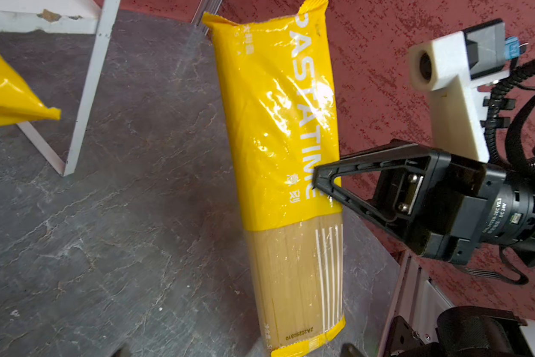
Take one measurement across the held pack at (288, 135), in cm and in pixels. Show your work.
Actual span ≈ 24.7 cm
Edge pixels: (267, 21), (327, 342)
Span in pixels = √((327 - 267)² + (342 - 21)²) = 327 px
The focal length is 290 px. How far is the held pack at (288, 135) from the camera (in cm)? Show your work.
Distance = focal length · actual span / span in pixels = 290 · 24.7 / 327 = 21.9 cm
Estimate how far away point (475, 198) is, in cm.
18.2
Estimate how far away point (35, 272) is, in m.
0.238
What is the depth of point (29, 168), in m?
0.285
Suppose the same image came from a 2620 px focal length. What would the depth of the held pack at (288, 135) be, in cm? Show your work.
Distance = focal length · actual span / span in pixels = 2620 · 24.7 / 327 = 197.9 cm
